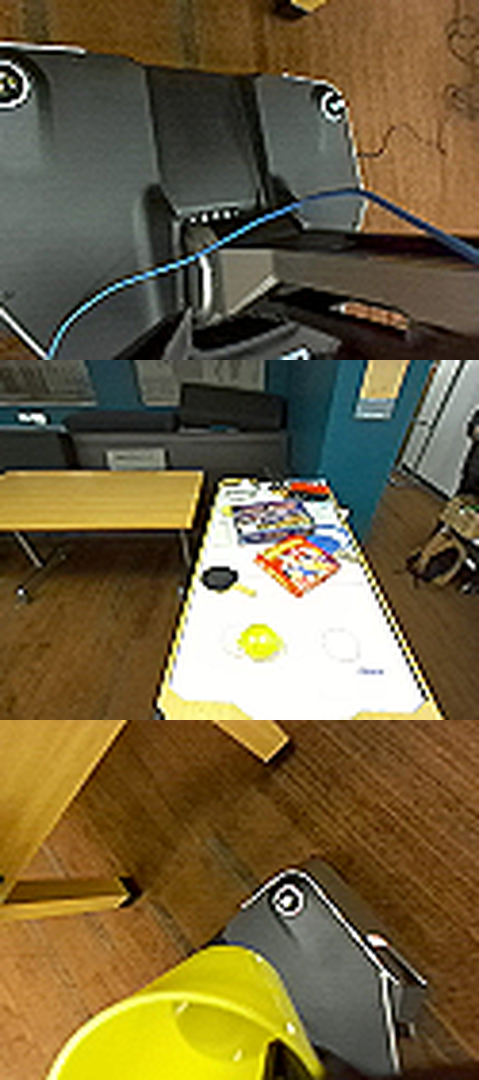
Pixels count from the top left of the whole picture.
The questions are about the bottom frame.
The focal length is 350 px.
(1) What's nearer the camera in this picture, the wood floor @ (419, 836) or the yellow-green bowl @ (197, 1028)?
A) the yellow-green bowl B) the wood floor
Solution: A
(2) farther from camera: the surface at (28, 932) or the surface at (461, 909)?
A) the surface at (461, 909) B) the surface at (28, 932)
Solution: B
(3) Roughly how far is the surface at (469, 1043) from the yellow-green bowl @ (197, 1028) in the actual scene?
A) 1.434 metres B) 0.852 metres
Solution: B
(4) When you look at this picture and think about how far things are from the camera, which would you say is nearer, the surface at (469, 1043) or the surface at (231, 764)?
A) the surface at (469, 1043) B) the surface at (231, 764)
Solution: A
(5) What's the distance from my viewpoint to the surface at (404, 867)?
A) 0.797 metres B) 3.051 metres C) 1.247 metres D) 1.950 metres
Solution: A
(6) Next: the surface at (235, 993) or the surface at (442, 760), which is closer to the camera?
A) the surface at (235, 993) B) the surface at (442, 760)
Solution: A
